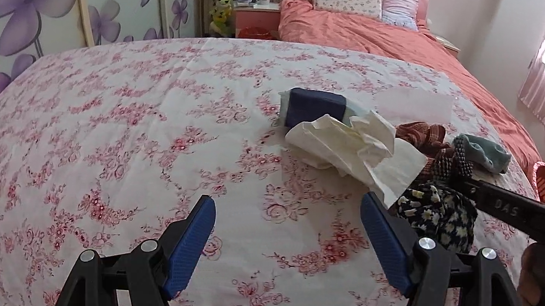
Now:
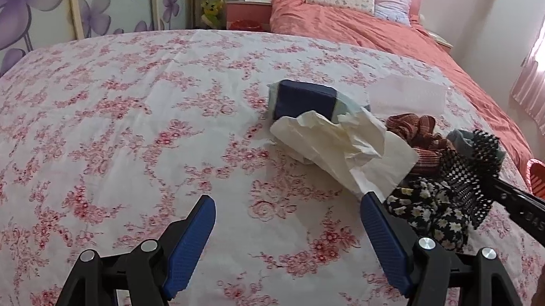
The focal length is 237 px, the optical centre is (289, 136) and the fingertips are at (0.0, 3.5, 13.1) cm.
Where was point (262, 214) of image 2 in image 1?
[275, 217]
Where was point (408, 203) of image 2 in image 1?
[418, 205]
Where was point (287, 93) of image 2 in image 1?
[298, 101]
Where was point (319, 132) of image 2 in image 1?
[333, 135]
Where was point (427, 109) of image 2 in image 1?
[435, 115]
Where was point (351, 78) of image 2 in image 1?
[359, 85]
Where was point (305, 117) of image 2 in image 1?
[320, 121]
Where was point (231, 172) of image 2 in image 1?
[245, 176]
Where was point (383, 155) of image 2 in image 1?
[392, 156]
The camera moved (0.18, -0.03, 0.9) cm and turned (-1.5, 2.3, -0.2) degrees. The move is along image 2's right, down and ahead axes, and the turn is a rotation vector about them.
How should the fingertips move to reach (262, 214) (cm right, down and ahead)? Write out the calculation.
In image 1: (275, 217)
Lens distortion: small
Without the rotation = (275, 217) rotated by (1.5, -2.3, 0.2) degrees = (265, 210)
Disparity in y = 210 - 214 = -4 px, too small to triangulate
Estimated depth ≈ 16.7 cm
Right of the camera ≈ -2.0 cm
Down from the camera ≈ 5.8 cm
From the fingertips = (right, down, depth) - fingertips = (-2.0, 5.8, 16.7) - (0.0, 3.5, 13.1) = (-2.0, 2.3, 3.6) cm
Is that point where the fingertips would close? no
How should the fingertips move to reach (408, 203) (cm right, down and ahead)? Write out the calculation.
In image 1: (418, 205)
Lens distortion: too large to triangulate
Estimated depth ≈ 15.5 cm
Right of the camera ≈ 8.9 cm
Down from the camera ≈ 5.0 cm
From the fingertips = (right, down, depth) - fingertips = (8.9, 5.0, 15.5) - (0.0, 3.5, 13.1) = (8.9, 1.5, 2.4) cm
Is that point where the fingertips would close? no
